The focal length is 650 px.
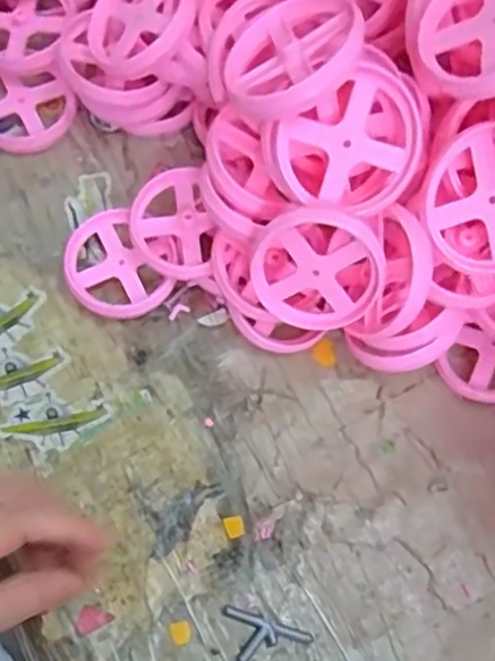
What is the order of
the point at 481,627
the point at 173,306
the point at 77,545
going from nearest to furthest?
the point at 77,545
the point at 481,627
the point at 173,306

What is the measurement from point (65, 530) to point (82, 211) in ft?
0.703

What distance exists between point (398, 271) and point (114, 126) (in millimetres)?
212

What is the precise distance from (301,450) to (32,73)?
10.99 inches

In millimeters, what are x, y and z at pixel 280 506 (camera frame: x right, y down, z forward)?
(18, 97, 348)

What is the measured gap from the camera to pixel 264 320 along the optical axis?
0.371m

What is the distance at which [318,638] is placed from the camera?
1.052ft

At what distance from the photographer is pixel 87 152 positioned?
431 millimetres

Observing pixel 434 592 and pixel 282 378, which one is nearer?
pixel 434 592

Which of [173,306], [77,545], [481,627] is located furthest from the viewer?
[173,306]

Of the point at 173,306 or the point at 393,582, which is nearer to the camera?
the point at 393,582

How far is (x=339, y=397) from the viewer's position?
376mm

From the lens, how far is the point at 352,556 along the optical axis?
34.0cm

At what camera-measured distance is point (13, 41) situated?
437mm

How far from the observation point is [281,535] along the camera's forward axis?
1.117ft

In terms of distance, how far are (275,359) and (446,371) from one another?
0.313ft

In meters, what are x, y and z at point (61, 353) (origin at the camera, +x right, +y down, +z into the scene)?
(-0.107, 0.015, 0.377)

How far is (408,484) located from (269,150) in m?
0.187

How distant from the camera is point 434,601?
0.333m

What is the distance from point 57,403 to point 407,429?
198mm

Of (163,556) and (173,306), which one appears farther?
(173,306)

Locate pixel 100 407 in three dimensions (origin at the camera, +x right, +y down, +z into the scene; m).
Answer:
(-0.083, 0.045, 0.366)

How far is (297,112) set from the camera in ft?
1.054
